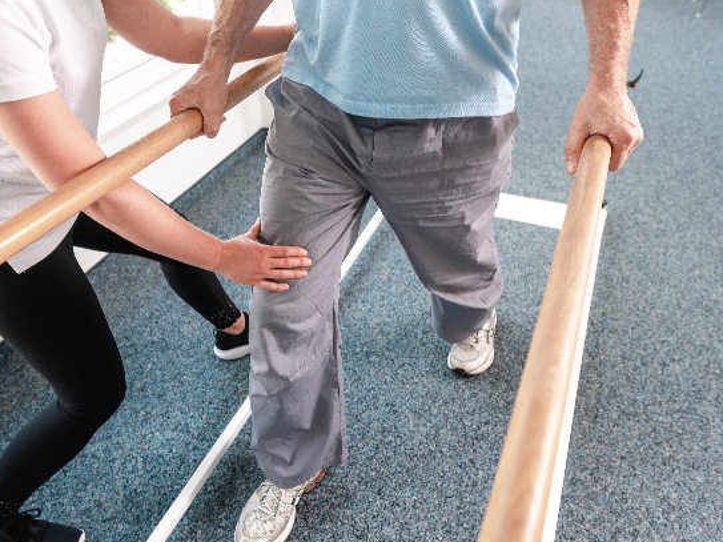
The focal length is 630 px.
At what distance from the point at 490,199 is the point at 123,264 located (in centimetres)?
144

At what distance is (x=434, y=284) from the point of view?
1397 millimetres

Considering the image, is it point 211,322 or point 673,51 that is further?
point 673,51

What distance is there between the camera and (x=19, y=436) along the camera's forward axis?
124 centimetres

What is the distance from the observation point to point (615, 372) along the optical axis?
177cm

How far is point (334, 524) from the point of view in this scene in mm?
1423

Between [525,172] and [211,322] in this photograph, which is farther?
[525,172]

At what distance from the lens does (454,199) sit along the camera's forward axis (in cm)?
118

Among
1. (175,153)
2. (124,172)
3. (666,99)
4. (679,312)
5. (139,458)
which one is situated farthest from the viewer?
(666,99)

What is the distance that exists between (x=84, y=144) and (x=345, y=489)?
991 mm

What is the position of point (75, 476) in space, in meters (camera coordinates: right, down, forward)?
(-0.69, 0.50, 1.53)

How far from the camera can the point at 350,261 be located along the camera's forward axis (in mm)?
2062

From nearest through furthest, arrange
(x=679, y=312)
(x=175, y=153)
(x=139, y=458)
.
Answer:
(x=139, y=458)
(x=679, y=312)
(x=175, y=153)

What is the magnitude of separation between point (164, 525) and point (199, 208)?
4.42 feet

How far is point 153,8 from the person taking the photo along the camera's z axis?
1228 millimetres

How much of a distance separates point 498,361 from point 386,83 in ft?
3.34

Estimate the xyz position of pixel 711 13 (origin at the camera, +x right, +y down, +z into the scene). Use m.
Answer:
(2.37, -1.74, 4.29)

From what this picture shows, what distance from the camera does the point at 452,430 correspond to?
1.62 metres

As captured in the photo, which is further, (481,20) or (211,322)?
(211,322)

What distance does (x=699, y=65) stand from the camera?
3547 millimetres

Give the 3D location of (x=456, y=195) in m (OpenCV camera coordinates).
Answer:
(0.18, -0.14, 1.18)

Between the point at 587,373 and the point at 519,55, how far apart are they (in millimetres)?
2538

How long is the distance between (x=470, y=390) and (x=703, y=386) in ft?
2.07
